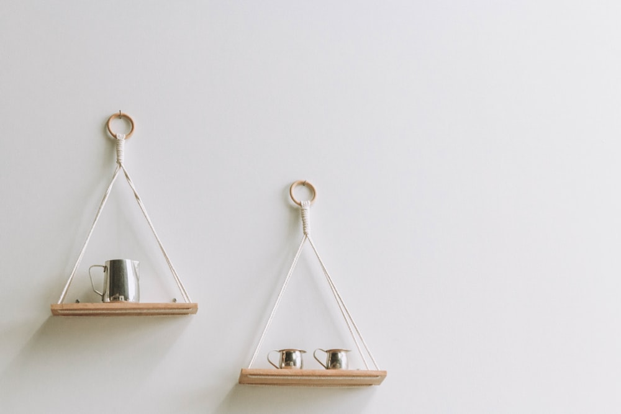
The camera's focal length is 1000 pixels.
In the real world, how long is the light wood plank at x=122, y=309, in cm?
Around 33.1 centimetres, longest side.

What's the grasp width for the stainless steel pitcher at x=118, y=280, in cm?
Something like 11.2 centimetres.

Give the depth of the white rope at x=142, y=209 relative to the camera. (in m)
Looks like 2.444 metres.

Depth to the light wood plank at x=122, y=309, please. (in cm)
226.4 centimetres or so.

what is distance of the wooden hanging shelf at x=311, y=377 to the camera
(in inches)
I'd say 90.5 inches.

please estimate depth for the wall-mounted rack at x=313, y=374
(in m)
About 2.288 metres.

